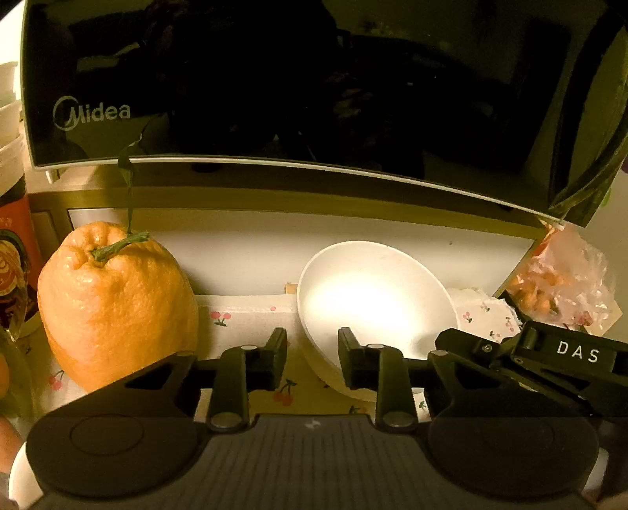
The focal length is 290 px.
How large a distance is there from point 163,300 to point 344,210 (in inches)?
5.45

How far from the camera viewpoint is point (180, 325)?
0.470ft

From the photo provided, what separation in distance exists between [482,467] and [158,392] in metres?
0.079

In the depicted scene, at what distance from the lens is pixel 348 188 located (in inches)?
8.04

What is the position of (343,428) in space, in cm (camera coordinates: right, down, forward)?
(0.7, 3.5, 5.7)

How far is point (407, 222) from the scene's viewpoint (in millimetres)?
231

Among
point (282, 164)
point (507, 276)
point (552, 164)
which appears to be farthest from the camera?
point (507, 276)

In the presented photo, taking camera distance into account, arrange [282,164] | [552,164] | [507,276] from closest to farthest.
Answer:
1. [282,164]
2. [552,164]
3. [507,276]

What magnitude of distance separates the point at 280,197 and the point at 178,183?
0.230 ft

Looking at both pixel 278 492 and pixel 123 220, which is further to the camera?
pixel 123 220

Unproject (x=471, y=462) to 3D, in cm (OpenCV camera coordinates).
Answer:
(3.1, 3.8, 4.1)

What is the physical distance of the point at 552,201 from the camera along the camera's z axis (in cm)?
17.7

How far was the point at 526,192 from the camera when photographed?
0.543ft

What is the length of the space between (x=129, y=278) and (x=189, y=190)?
85mm

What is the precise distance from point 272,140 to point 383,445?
118 mm

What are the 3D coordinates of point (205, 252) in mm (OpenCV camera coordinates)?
(-79, -11, 207)

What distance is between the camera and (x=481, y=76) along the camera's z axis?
102 millimetres

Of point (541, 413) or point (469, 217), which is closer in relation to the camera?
point (541, 413)

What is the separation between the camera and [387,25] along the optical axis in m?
0.085

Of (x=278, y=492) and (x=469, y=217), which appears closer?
(x=278, y=492)

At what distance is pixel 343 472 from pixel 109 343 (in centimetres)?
11.0

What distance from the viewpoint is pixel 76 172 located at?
0.158m

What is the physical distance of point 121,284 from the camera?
107 mm
